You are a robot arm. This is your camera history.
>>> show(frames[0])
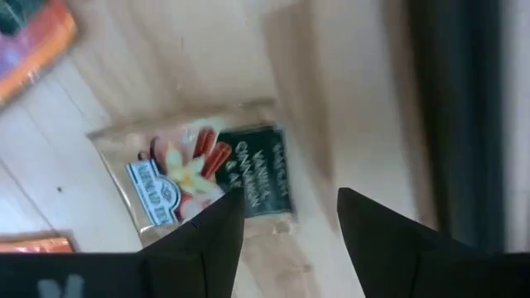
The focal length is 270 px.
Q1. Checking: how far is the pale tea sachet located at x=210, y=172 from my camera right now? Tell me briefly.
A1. The depth is 4.6 inches.

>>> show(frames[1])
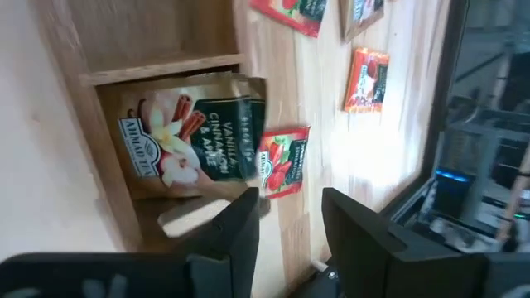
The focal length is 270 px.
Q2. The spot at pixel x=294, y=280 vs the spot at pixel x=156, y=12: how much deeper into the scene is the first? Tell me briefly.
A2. 7.0 inches farther.

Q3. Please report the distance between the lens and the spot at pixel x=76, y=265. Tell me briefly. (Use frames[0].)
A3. 1.4 inches from the camera.

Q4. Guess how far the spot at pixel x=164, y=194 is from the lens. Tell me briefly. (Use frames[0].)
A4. The camera is 4.8 inches from the spot at pixel x=164, y=194.

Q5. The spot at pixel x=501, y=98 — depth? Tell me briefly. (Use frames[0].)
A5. Roughly 3.6 inches from the viewpoint.

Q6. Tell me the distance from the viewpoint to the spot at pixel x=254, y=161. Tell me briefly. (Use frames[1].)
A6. About 5.3 inches.

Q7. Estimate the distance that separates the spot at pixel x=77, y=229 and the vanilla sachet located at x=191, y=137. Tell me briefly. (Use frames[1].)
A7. Roughly 3.5 inches.

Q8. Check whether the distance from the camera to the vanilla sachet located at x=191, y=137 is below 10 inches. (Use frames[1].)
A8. yes

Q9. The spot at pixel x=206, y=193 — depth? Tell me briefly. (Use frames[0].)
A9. I'd say 4.8 inches.

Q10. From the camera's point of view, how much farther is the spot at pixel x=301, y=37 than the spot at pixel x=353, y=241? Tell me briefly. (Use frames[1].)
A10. The spot at pixel x=301, y=37 sits 5.5 inches further back.

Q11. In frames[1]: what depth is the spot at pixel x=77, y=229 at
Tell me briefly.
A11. Approximately 5.8 inches.

